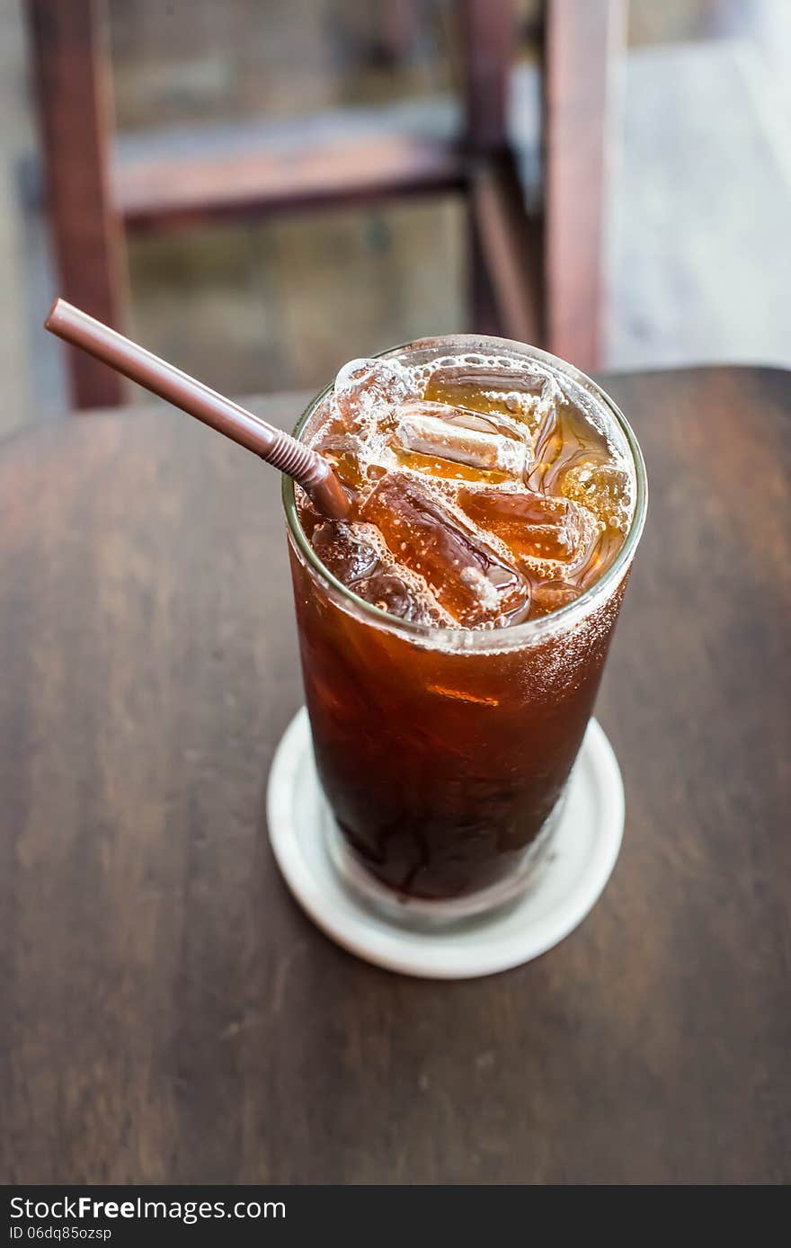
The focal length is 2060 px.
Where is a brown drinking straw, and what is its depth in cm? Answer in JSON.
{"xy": [201, 405], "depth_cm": 45.4}
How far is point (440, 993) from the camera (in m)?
0.54
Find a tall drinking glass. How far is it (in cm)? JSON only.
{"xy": [448, 710], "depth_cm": 47.8}
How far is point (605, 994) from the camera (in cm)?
53.5
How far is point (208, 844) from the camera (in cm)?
56.6
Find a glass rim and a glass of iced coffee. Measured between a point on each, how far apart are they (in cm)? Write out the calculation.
Glass rim: pixel (511, 630), depth ≈ 45.5 cm
Glass of iced coffee: pixel (458, 610), depth ≈ 47.3 cm
Gap in the image plane ≈ 1.2 cm
Depth gap = 47.3 - 45.5 = 1.8 cm
Total distance = √(gap in the image plane² + depth gap²) = √(1.2² + 1.8²) = 2.2 cm
